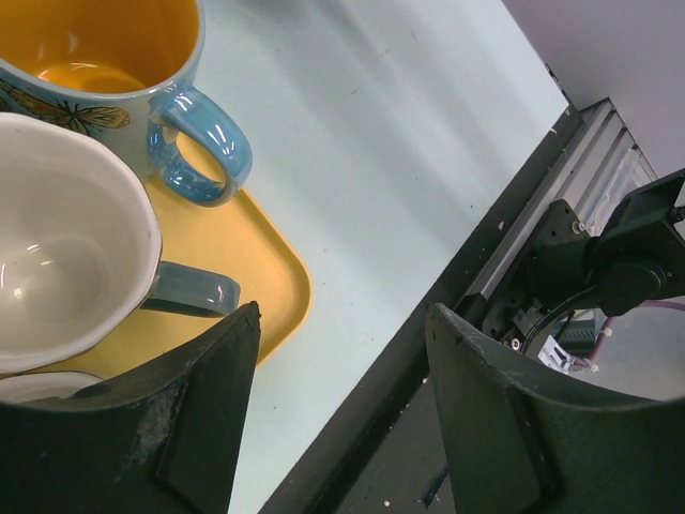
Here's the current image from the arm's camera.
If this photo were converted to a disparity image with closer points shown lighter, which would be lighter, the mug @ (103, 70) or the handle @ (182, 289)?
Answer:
The handle.
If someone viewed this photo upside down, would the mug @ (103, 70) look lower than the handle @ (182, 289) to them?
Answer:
Yes.
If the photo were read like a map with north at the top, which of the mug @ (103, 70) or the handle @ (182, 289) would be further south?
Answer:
The handle.
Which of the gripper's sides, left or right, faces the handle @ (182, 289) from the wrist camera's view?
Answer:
Left.
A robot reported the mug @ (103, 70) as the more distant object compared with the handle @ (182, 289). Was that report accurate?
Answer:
Yes.
